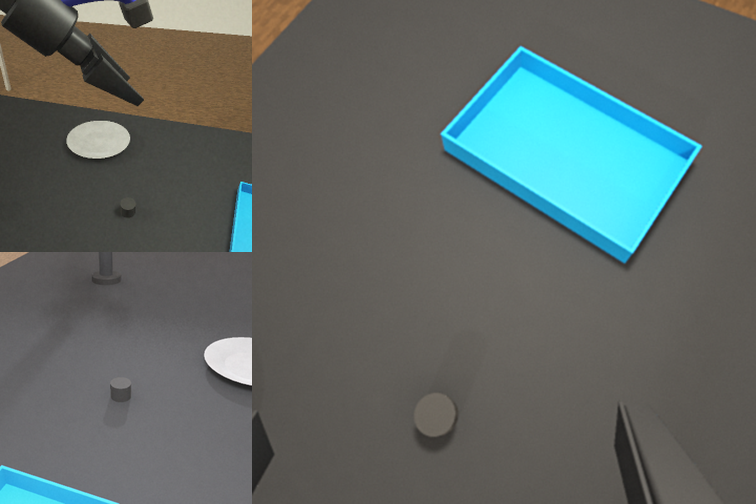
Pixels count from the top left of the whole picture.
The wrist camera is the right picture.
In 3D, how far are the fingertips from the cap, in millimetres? 298 mm
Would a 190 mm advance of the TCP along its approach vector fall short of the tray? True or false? true
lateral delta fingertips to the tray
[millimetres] right: 79 mm
